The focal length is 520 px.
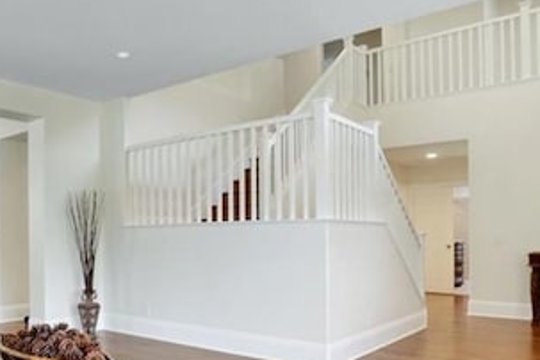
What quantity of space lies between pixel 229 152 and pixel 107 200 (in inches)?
70.1

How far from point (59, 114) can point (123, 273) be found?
1939 millimetres

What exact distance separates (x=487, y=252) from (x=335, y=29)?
408cm

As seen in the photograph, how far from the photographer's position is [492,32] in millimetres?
7745

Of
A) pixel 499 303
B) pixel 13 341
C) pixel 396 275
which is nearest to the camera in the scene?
pixel 13 341

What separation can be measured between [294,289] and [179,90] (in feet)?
12.2

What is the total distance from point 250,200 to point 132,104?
2.13 meters

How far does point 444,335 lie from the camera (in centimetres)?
577

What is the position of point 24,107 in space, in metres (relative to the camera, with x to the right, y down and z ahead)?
(-2.60, -0.78, 5.24)

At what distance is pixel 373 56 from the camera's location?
8.62 m

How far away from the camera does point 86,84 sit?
5.41m

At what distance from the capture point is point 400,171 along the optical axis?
996cm

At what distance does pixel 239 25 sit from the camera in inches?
169

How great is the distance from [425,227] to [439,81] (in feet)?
9.68

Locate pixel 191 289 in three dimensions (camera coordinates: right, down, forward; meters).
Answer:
(-0.80, 1.11, 5.14)

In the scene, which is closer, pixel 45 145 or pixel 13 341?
pixel 13 341

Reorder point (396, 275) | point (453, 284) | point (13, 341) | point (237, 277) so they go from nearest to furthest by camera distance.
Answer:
point (13, 341)
point (237, 277)
point (396, 275)
point (453, 284)

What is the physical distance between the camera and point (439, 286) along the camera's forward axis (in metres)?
9.83

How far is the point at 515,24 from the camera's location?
25.2ft

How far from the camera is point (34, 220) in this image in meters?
5.43

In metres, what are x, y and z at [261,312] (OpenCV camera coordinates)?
(-0.09, 1.20, 4.66)

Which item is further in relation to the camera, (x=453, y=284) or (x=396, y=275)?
(x=453, y=284)

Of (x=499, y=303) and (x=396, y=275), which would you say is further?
(x=499, y=303)
